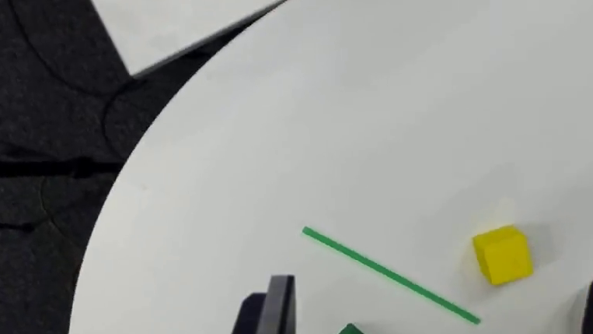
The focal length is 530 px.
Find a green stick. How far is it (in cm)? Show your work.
Position in the image: (392, 274)
Endpoints: (303, 228), (479, 322)
Size in the image = sqrt((479 - 303)^2 + (322 - 228)^2) = 200 px
Real size: about 25.2 cm
Depth = focal length * real size / size in the image = 530 * 25.2 / 200 = 66.8 cm
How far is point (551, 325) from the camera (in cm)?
67.1
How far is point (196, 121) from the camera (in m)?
0.621
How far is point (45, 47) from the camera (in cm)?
129.7
